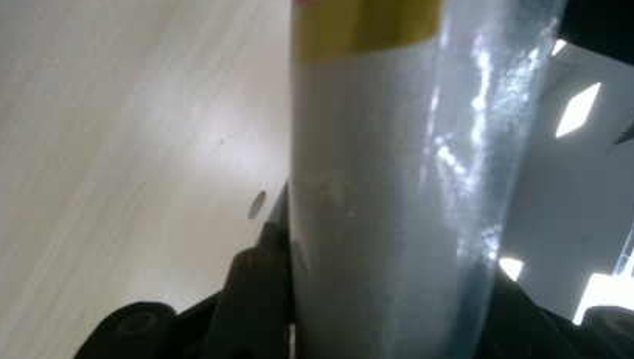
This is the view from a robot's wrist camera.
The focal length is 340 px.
### Between point (275, 294) and point (106, 101), which is further from where the shot was taken?
That would be point (106, 101).

### Compare point (89, 70) with point (264, 250): which one is closer to the camera?
Point (264, 250) is nearer.

### is point (39, 76) behind point (151, 341) depth-wise
yep

### How far does the camera sit from point (254, 275)?
It's about 2.8 inches away.

### Please give distance of point (106, 101) from point (151, 341).
Around 7.0 inches.

### How much distance lies between point (275, 294) and point (254, 275), point to point?
roughly 0.3 inches

